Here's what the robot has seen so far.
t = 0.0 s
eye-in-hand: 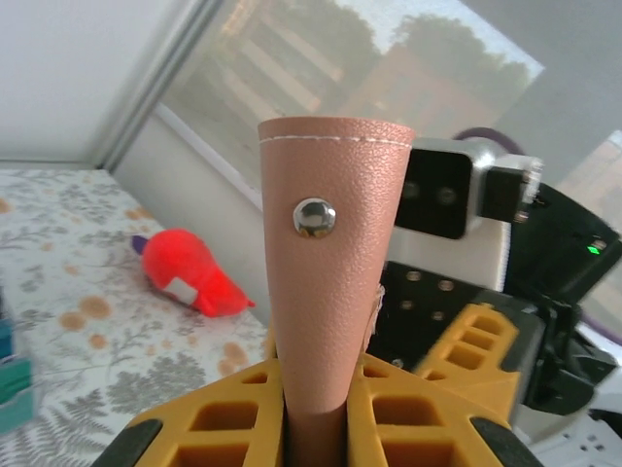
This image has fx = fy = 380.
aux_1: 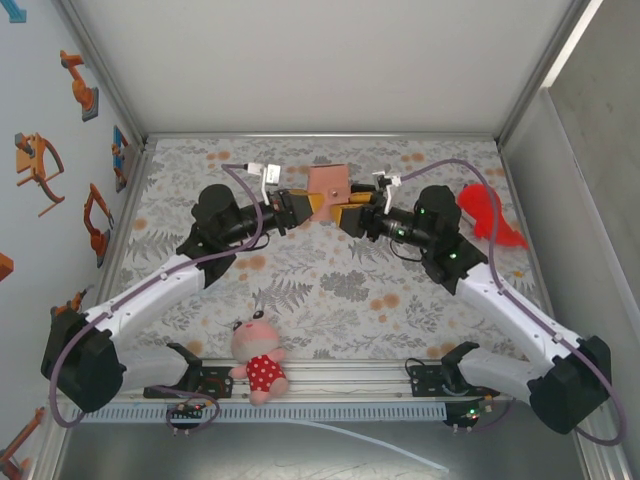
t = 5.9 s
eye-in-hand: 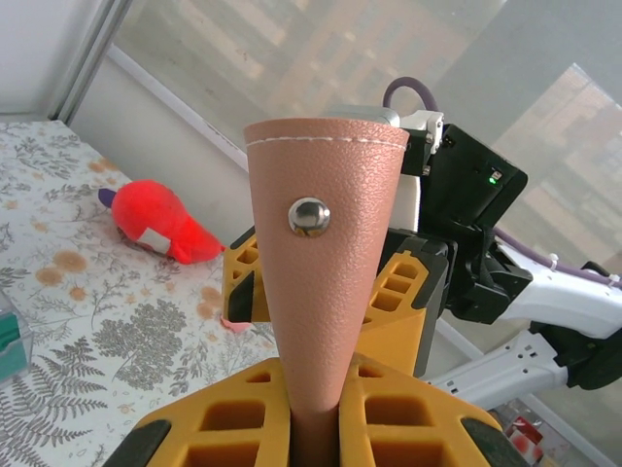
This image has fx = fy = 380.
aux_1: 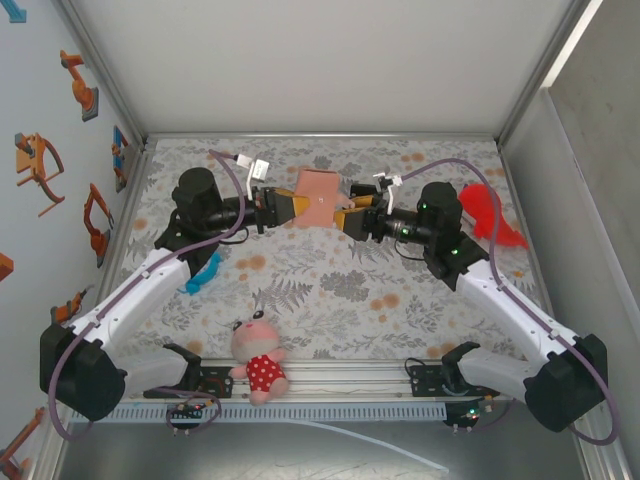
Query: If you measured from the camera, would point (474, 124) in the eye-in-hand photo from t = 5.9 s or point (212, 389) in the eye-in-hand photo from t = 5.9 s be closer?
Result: point (212, 389) in the eye-in-hand photo from t = 5.9 s
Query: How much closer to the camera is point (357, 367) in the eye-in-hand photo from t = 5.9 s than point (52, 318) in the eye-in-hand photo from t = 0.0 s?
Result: 36.4 cm
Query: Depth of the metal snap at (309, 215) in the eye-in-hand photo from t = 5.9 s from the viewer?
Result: 6.0 cm
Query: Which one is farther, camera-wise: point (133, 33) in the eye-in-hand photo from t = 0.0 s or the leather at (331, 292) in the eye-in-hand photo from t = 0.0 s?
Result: point (133, 33) in the eye-in-hand photo from t = 0.0 s
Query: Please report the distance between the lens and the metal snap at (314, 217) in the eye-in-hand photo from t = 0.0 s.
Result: 5.9 cm
